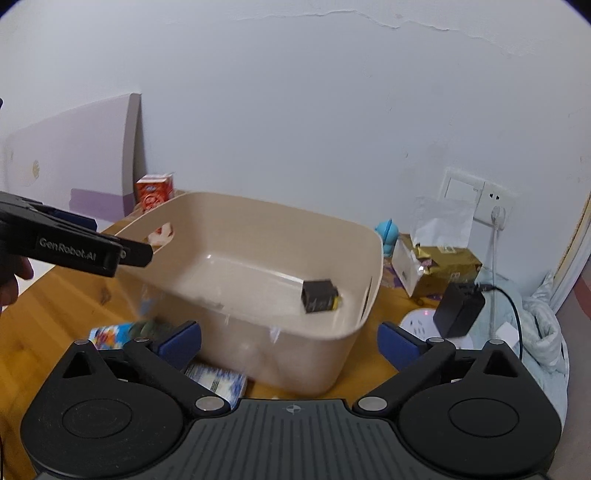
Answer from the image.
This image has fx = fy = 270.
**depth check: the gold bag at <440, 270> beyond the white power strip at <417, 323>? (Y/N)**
Y

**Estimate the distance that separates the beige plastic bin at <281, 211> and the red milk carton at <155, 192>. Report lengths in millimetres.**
218 mm

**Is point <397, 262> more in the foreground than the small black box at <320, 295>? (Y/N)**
N

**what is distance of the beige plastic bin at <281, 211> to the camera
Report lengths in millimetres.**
370 mm

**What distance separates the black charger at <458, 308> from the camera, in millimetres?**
266 mm

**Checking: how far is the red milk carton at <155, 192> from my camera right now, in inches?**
16.0 in

